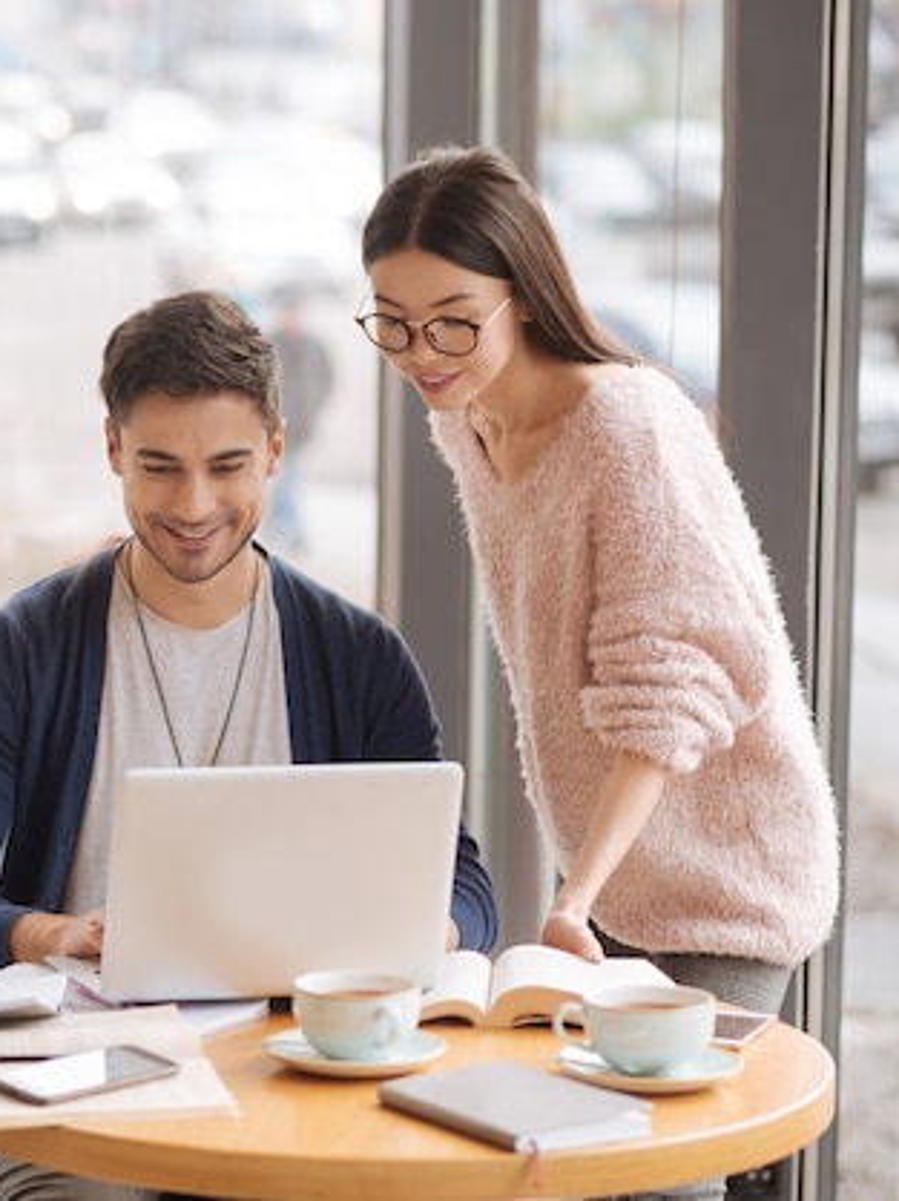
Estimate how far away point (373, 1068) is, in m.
3.583
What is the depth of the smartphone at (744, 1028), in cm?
370.1
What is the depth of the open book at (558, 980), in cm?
372.0
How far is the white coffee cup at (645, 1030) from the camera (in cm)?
353.3
